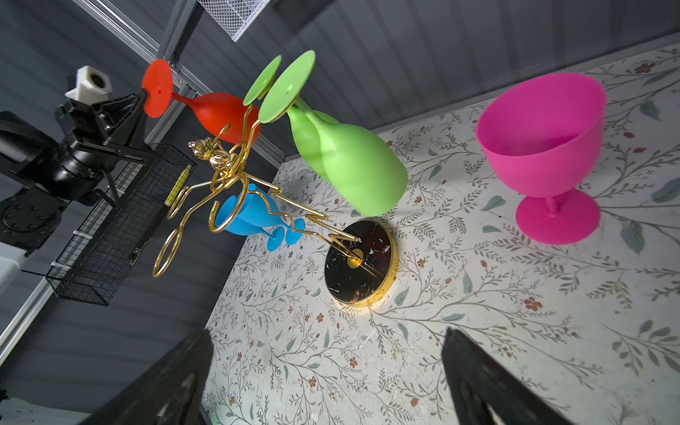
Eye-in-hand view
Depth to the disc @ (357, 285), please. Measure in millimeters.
414

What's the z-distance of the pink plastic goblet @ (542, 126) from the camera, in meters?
0.240

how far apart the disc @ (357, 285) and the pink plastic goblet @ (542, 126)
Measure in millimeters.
315

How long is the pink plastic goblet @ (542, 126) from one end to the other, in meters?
0.181

